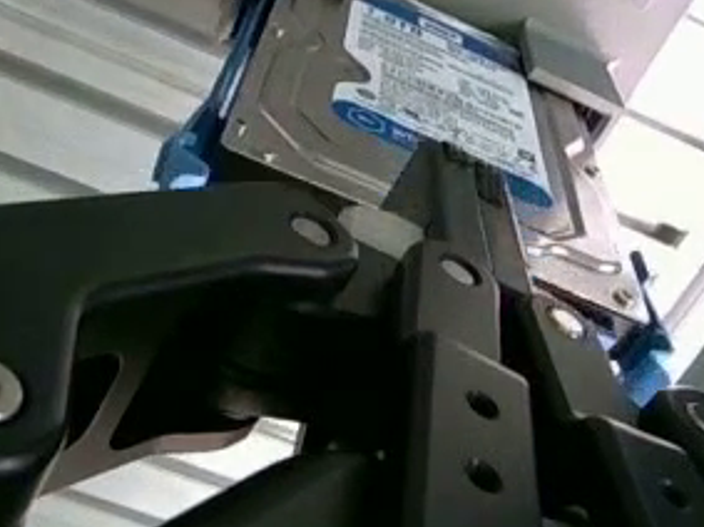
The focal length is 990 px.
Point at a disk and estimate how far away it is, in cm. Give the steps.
Pixel: (429, 98)
Edge pixels: (257, 47), (609, 199)
Apparent size = sqrt((609 - 257)**2 + (199 - 47)**2) = 383 px
Actual size ~ 9.8 cm
Distance from the camera = focal length * actual size / apparent size = 990 * 9.8 / 383 = 25.3 cm
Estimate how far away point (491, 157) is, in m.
0.244
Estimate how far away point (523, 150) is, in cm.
25.8
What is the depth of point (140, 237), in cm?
9.7
